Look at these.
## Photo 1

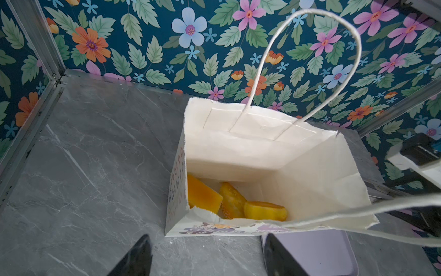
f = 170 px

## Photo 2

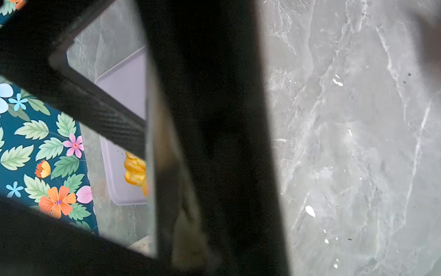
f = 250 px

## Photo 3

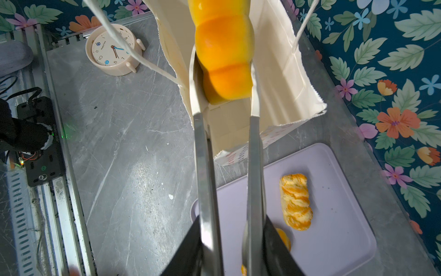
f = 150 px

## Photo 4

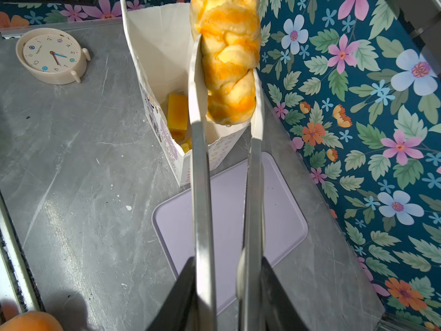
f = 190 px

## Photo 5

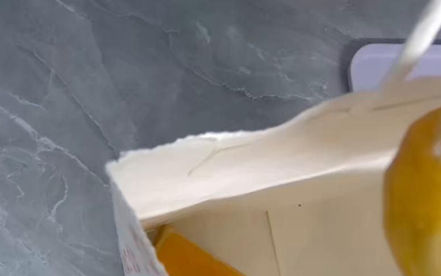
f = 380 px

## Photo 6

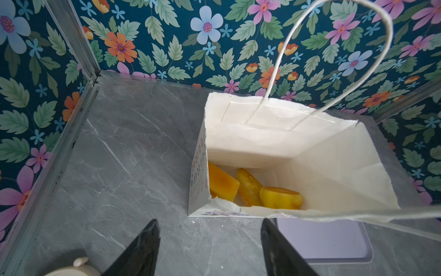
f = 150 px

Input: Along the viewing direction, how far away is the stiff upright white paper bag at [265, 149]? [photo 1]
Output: About 0.289 m.
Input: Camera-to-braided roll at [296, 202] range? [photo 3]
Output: About 0.337 m.
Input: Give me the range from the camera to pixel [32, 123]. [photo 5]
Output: About 0.351 m.
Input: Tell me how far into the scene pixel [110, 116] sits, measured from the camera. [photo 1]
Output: About 0.435 m.
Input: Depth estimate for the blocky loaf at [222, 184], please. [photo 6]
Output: About 0.332 m.
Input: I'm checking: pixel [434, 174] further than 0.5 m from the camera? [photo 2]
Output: No.
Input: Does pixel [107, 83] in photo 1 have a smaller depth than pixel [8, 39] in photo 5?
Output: No.
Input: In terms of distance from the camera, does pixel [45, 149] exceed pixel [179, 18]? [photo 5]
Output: No.
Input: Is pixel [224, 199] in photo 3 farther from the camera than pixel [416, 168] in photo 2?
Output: Yes.
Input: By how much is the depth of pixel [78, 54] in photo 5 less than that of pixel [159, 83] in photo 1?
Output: 0.171 m.
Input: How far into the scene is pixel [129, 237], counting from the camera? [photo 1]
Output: About 0.319 m.
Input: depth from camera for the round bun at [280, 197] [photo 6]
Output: About 0.292 m.
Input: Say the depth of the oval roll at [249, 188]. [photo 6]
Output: About 0.363 m.
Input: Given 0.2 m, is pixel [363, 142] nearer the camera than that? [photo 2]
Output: No.
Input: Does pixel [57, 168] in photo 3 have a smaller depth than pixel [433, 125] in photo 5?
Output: No.
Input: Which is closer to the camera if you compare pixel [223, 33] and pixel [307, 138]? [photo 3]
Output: Pixel [223, 33].
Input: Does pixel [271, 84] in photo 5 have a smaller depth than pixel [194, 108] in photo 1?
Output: No.
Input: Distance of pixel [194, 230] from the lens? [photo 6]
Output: About 0.352 m.
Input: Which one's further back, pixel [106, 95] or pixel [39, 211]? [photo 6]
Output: Pixel [106, 95].
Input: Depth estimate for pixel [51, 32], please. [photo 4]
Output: About 0.458 m.
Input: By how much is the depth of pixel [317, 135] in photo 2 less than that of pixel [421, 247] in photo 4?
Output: 0.121 m.
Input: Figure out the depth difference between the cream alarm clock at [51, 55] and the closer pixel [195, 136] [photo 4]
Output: About 0.350 m.
